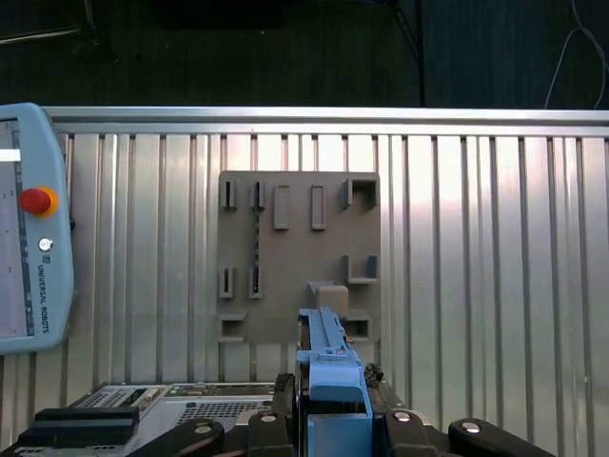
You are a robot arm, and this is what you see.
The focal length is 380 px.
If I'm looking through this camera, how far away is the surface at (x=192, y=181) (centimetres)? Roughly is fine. about 48cm
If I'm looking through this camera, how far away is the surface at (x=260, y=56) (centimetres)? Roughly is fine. about 133cm
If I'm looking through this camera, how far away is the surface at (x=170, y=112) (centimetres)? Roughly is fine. about 49cm
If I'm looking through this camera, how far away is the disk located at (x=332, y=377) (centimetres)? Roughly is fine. about 13cm
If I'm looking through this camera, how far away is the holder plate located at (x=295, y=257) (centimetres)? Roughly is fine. about 47cm
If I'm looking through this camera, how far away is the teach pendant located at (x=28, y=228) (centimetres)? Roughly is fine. about 44cm
